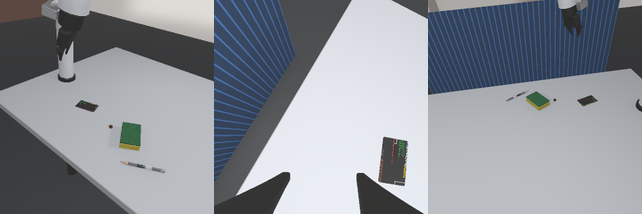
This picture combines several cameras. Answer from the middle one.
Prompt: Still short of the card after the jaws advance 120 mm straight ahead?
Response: yes

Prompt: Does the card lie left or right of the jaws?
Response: right

